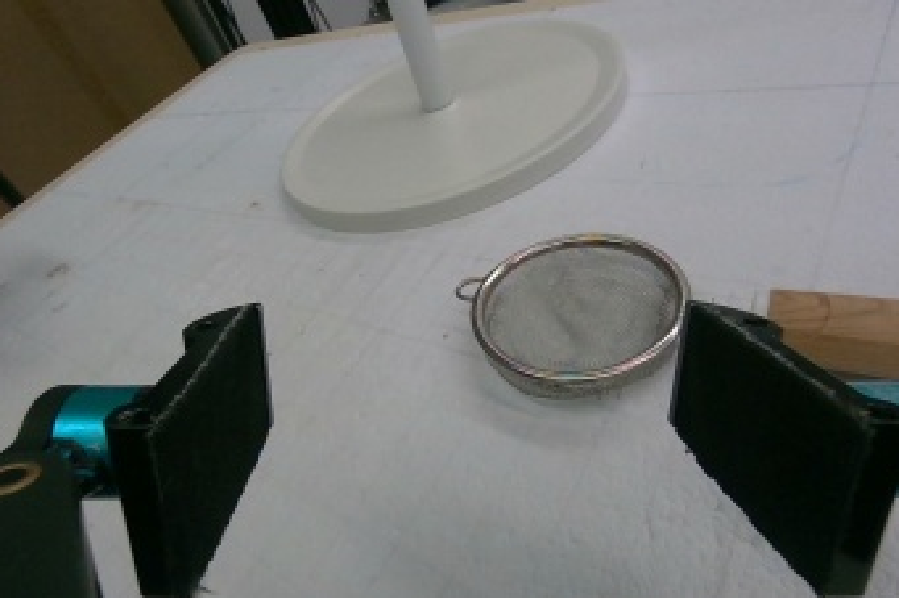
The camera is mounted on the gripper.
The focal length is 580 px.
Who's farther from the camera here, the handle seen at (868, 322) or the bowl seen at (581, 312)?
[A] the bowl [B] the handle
A
